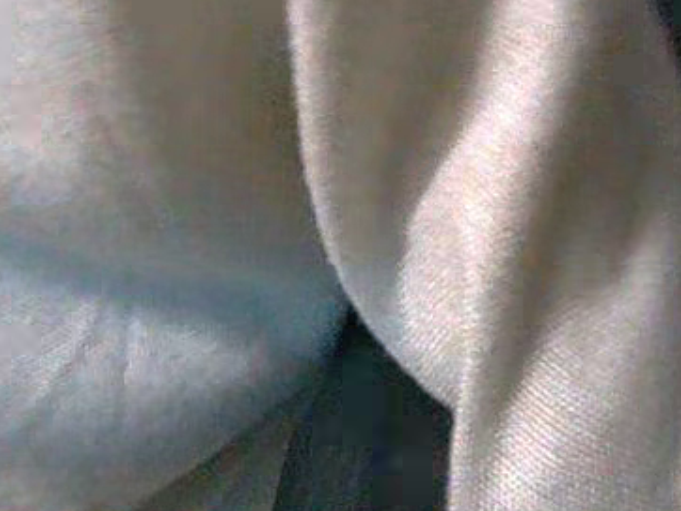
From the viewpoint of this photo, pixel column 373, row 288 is 0.062 metres away.
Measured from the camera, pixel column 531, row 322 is 0.055 metres away.
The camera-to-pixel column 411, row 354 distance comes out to 0.062 metres.
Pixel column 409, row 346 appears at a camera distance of 0.062 metres.
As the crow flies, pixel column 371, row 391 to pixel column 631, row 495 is 0.023 metres.
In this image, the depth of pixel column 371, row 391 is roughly 0.066 metres.
